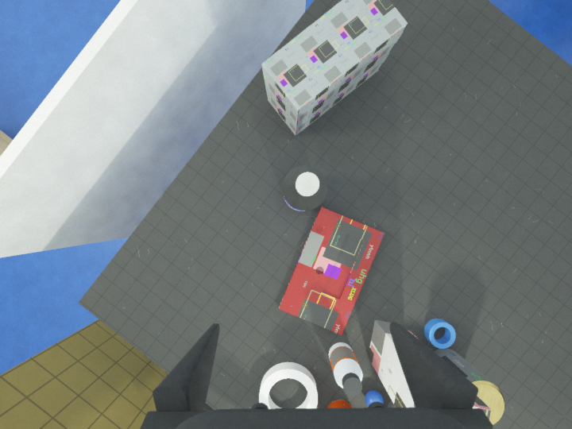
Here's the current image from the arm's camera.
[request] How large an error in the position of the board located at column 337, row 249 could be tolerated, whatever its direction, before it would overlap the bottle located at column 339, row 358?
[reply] 18 mm
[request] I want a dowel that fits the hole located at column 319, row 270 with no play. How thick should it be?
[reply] 15 mm
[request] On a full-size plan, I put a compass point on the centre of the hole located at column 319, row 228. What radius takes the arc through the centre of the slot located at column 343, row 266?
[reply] 85 mm
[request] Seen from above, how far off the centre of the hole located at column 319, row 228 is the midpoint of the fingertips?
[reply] 57 mm
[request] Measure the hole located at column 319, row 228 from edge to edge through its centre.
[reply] 16 mm
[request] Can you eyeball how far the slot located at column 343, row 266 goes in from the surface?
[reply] 5 mm
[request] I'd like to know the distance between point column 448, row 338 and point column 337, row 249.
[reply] 269 mm
